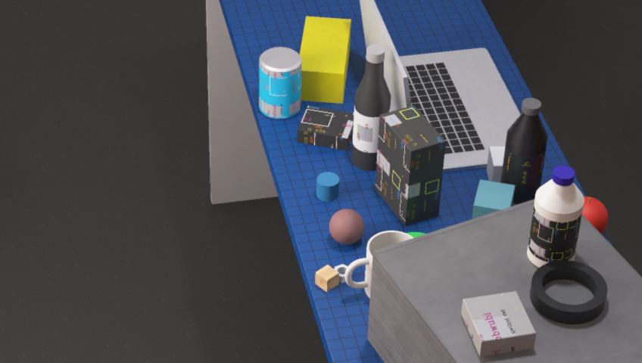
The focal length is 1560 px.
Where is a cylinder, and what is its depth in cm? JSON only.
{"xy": [327, 187], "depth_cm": 258.4}
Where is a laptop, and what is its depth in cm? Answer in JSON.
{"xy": [447, 94], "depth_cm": 282.5}
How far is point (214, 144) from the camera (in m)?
3.462
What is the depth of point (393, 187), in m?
2.562
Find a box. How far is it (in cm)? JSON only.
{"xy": [498, 324], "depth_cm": 210.2}
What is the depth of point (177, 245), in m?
3.460
